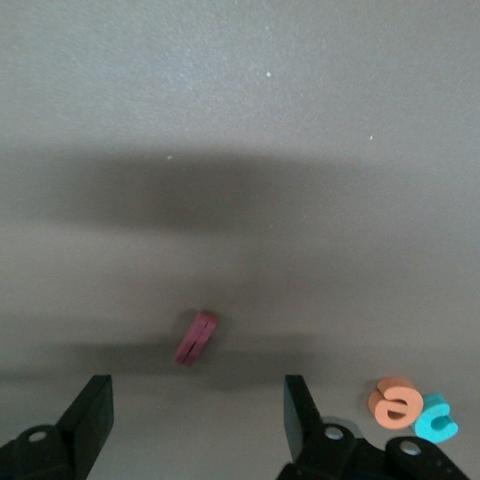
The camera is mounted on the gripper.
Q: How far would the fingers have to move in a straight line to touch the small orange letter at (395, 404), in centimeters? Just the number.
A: 10.3
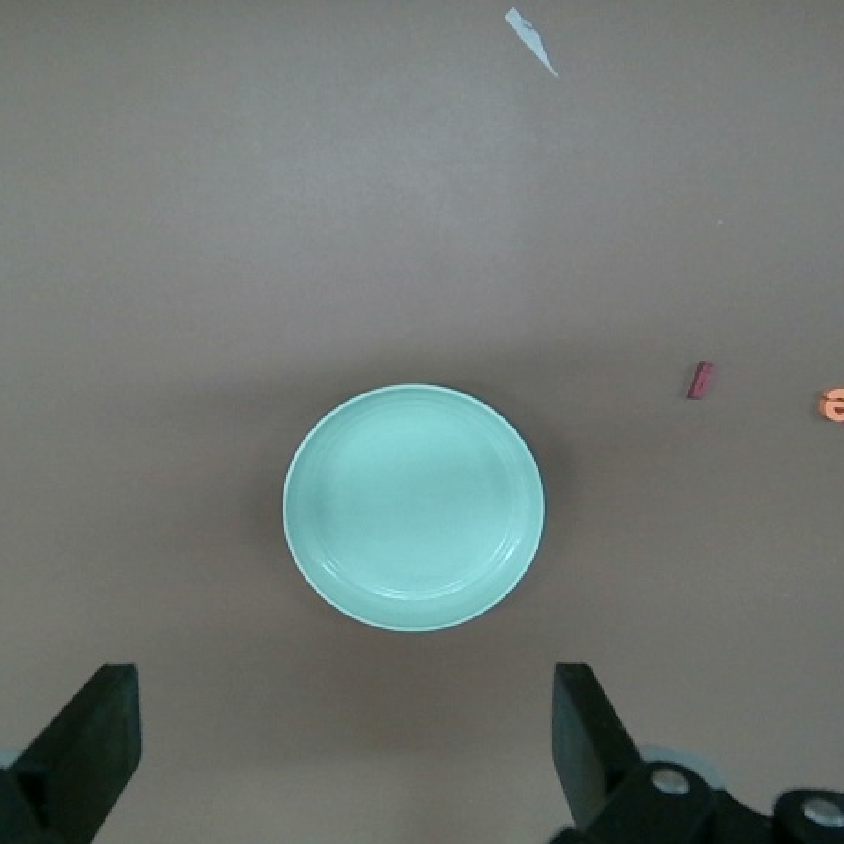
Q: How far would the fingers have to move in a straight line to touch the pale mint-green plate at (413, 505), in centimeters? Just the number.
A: 39.3
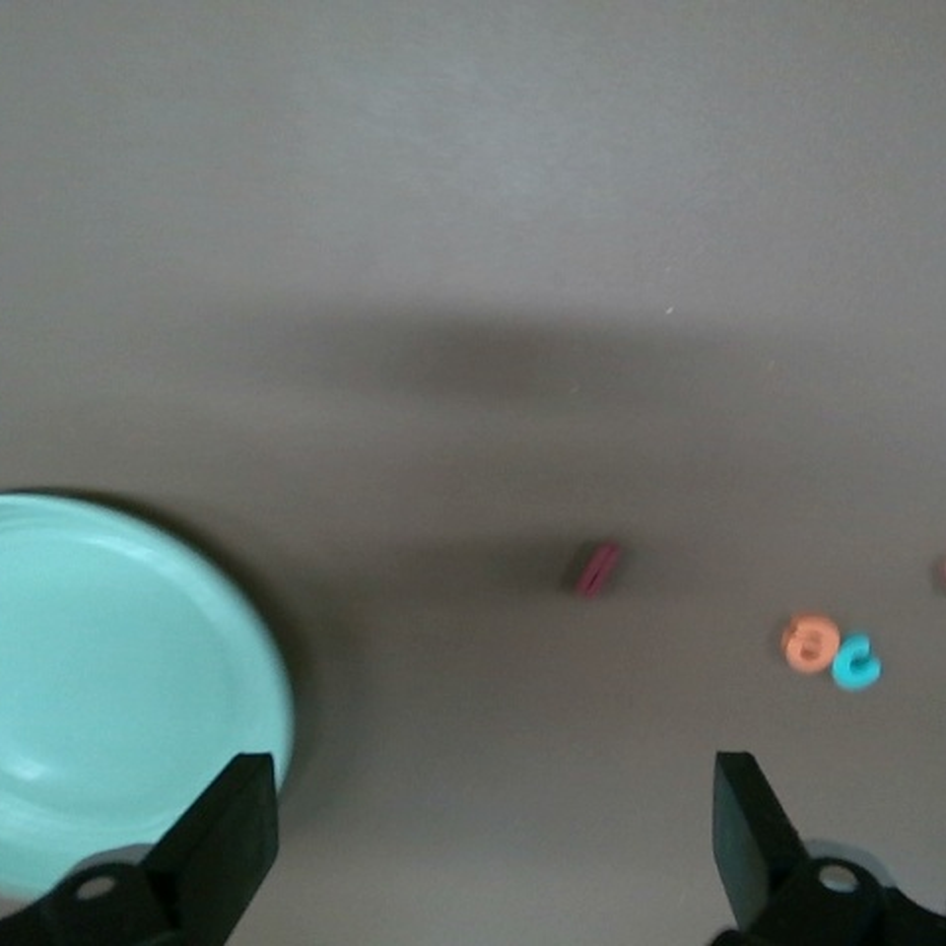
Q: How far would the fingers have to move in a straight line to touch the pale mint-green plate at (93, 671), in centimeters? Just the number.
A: 26.2
